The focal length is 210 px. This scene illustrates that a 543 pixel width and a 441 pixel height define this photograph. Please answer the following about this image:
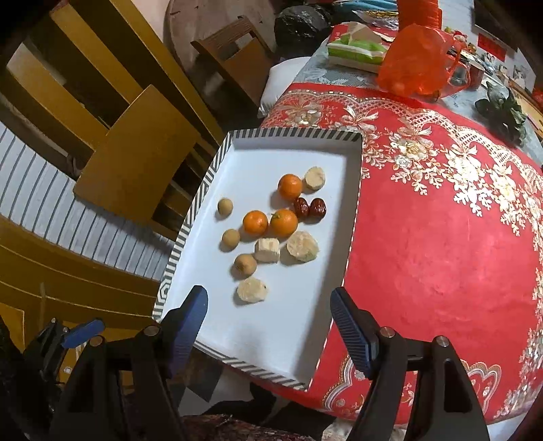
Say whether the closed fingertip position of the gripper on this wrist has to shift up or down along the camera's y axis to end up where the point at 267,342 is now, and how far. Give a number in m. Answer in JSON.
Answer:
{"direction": "down", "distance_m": 0.092}

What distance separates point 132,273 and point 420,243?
798mm

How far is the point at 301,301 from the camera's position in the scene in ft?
0.759

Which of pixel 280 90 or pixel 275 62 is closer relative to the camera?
pixel 280 90

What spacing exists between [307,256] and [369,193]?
0.407ft

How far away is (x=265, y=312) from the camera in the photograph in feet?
0.784

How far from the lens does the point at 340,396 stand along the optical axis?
176 mm

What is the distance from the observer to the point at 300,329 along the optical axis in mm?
219

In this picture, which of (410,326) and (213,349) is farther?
(213,349)

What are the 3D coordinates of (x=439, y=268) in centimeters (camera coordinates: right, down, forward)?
(21.2, 4.2, 19.0)

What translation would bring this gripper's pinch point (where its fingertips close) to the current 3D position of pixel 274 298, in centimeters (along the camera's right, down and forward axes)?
(0.7, 4.1, 11.3)

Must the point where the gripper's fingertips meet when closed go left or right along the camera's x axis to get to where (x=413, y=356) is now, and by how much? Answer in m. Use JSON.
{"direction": "right", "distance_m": 0.059}

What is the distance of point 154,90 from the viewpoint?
0.455 m

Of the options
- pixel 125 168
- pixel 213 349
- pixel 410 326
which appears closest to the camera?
pixel 410 326

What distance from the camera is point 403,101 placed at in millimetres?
294

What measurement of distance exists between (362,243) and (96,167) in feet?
2.046

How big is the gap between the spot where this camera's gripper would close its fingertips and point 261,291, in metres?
0.109

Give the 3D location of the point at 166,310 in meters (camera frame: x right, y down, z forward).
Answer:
(-0.151, 0.113, 0.268)

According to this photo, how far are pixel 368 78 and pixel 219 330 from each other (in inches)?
23.37

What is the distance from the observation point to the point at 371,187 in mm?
257

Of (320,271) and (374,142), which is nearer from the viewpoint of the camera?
(320,271)

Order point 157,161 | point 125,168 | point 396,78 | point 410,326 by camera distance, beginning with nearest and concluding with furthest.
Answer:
1. point 410,326
2. point 396,78
3. point 125,168
4. point 157,161

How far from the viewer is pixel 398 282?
204 millimetres

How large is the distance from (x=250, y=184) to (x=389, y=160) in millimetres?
220

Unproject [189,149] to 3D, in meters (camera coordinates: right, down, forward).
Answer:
(-0.263, -0.284, 0.621)

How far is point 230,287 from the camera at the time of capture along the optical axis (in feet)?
0.869

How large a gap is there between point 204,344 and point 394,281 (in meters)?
0.251
